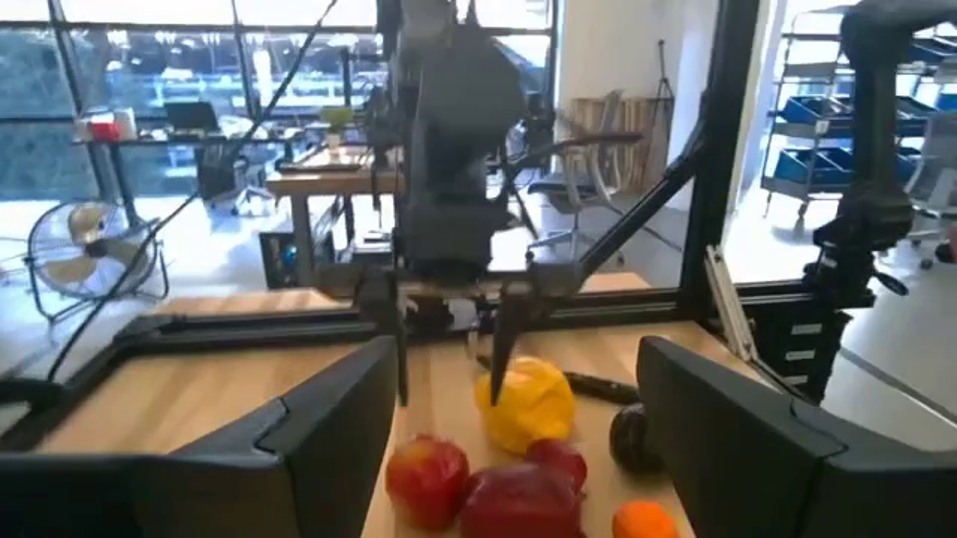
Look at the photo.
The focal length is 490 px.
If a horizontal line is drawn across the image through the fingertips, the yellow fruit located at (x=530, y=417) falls below it.
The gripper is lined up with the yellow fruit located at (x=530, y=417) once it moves 29mm to the right and 191mm down.
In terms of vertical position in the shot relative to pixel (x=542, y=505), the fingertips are further up.
